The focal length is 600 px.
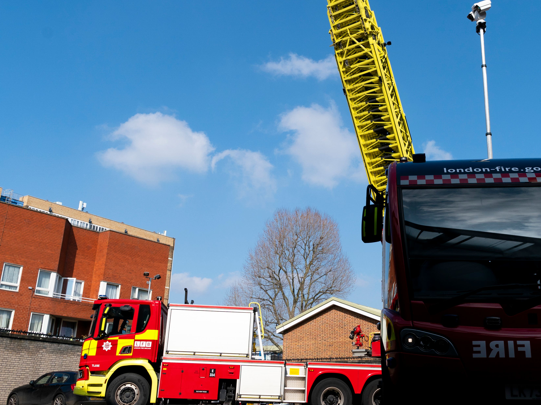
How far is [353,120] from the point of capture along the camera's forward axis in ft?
65.0

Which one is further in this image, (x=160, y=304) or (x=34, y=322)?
(x=34, y=322)

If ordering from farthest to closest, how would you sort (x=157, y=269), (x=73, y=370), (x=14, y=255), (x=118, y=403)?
(x=157, y=269) → (x=14, y=255) → (x=73, y=370) → (x=118, y=403)

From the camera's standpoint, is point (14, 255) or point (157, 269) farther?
point (157, 269)

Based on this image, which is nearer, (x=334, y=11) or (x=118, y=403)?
(x=118, y=403)

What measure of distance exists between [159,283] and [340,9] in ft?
90.2

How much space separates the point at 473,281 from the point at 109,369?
11842 millimetres

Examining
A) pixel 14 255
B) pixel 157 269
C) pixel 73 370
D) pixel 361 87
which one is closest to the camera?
pixel 361 87

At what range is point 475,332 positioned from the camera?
516 cm

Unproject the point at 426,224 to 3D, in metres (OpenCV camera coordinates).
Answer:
(1.54, 0.21, 5.88)

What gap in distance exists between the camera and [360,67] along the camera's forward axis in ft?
63.8

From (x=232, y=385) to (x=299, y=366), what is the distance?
1.71 metres

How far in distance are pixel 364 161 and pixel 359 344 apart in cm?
593

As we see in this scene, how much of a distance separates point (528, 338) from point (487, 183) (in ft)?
5.55

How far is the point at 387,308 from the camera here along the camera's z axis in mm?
6622

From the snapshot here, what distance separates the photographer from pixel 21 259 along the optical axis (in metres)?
34.7

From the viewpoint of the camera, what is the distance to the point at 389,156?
63.2 feet

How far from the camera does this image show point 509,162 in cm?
645

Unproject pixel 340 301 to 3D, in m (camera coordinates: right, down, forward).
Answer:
(3.63, 4.98, 30.80)

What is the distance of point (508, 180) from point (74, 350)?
1063 inches

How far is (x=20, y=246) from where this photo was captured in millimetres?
34792

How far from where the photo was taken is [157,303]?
619 inches

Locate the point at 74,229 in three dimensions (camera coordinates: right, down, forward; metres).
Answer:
(-12.06, 1.61, 39.42)
